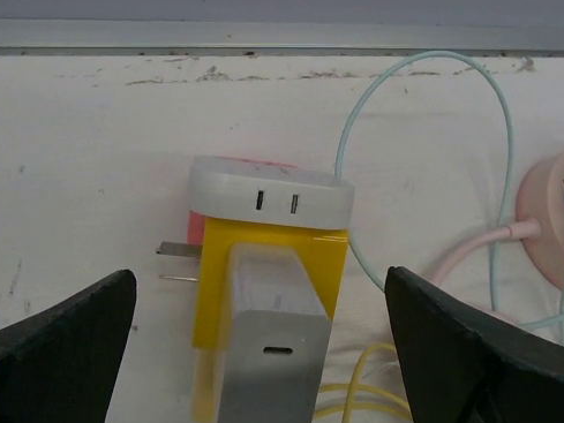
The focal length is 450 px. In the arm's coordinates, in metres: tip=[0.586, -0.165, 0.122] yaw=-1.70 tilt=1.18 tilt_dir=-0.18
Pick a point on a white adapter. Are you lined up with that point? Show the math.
White adapter: pixel (228, 188)
Spot straight below the gripper: (261, 277)
Gap right in the picture: about -0.011 m
Gap up in the picture: about 0.032 m
Picture right, in the arm's axes = (cos(yaw), sin(yaw)) = (cos(-1.70), sin(-1.70)) = (-0.129, -0.992)
Picture up, in the arm's axes = (-sin(yaw), cos(yaw)) = (0.992, -0.129)
Move = gap right * picture right + gap up * picture up = -0.011 * (-0.129, -0.992) + 0.032 * (0.992, -0.129) = (0.033, 0.007) m
Goal = tip + move = (0.586, -0.165) + (0.033, 0.007) = (0.619, -0.158) m
Distance to move = sqrt(0.033^2 + 0.007^2) = 0.034 m
Lined up (within 0.02 m)? 0.034 >= 0.02, so no
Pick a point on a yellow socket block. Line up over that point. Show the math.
Yellow socket block: pixel (321, 250)
Spot straight below the gripper: (261, 277)
Gap right in the picture: about 0.026 m
Gap up in the picture: about 0.016 m
Picture right, in the arm's axes = (cos(yaw), sin(yaw)) = (cos(-1.70), sin(-1.70)) = (-0.129, -0.992)
Picture up, in the arm's axes = (-sin(yaw), cos(yaw)) = (0.992, -0.129)
Move = gap right * picture right + gap up * picture up = 0.026 * (-0.129, -0.992) + 0.016 * (0.992, -0.129) = (0.013, -0.028) m
Goal = tip + move = (0.586, -0.165) + (0.013, -0.028) = (0.599, -0.193) m
Distance to move = sqrt(0.013^2 + (-0.028)^2) = 0.031 m
Already lined up (within 0.02 m)? 0.031 >= 0.02, so no
